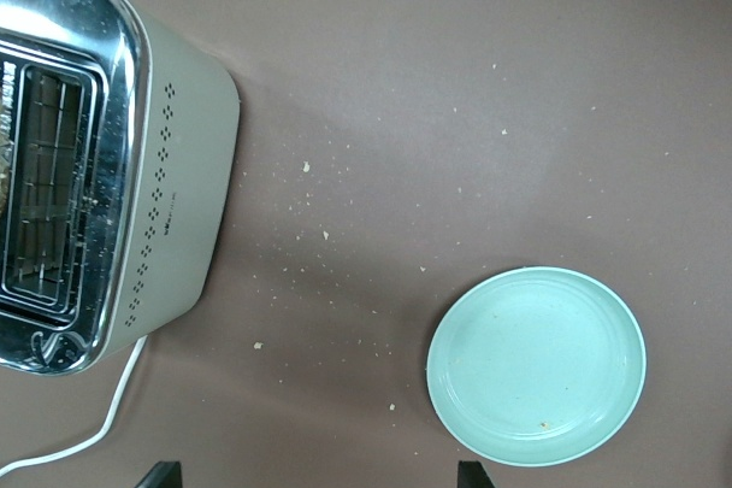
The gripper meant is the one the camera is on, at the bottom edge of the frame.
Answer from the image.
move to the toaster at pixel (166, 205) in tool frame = 12 cm to the left, 11 cm up and 17 cm forward.
